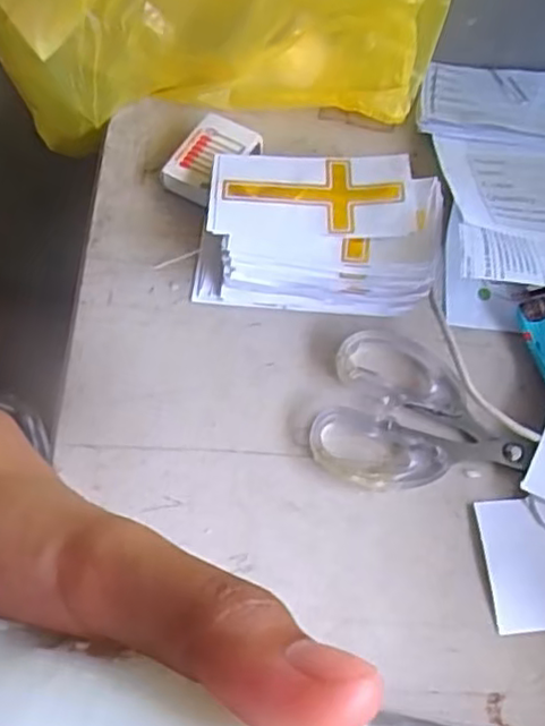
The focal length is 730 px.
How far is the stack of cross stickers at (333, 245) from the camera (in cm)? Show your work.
Endpoints: (203, 237), (441, 237)
Actual span ≈ 12.7 cm
Apparent span = 441 − 203 = 238 px
Depth = focal length × actual span ÷ apparent span = 730 × 12.7 ÷ 238 = 39.0 cm
